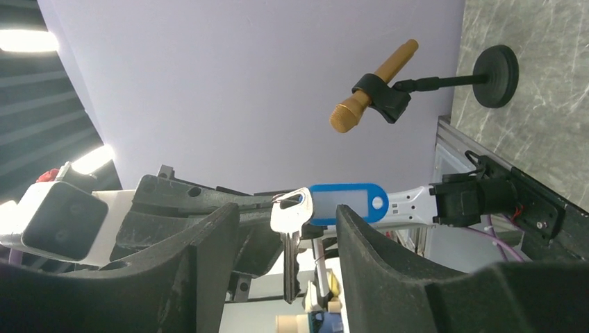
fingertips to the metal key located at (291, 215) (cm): 0.7
